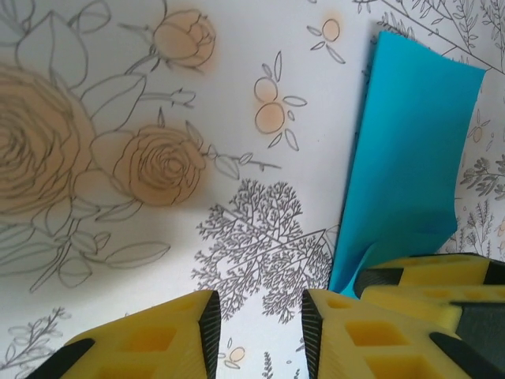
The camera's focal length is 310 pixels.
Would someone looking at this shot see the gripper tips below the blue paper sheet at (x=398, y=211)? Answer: Yes.
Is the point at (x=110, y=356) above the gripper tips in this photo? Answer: No.
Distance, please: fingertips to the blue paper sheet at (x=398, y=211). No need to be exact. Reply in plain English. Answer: 11 cm from the fingertips.
